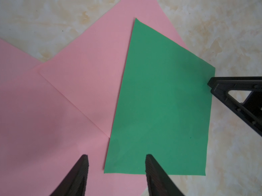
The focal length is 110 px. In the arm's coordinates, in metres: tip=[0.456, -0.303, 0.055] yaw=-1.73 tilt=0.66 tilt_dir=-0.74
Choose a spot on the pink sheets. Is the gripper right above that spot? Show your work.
Pink sheets: at (10, 130)
Where the gripper would land: (104, 146)
Offset right in the picture ≈ -0.087 m
Offset up in the picture ≈ 0.025 m
Picture right, in the arm's axes = (cos(yaw), sin(yaw)) = (cos(-1.73), sin(-1.73)) = (-0.159, -0.987)
Picture up, in the arm's axes = (-sin(yaw), cos(yaw)) = (0.987, -0.159)
Move = offset right * picture right + offset up * picture up = -0.087 * (-0.159, -0.987) + 0.025 * (0.987, -0.159) = (0.039, 0.082) m
Target = tip + move = (0.456, -0.303) + (0.039, 0.082) = (0.495, -0.221) m
Length of the move = sqrt(0.039^2 + 0.082^2) = 0.091 m
Lined up (within 0.02 m)? 0.091 >= 0.02, so no
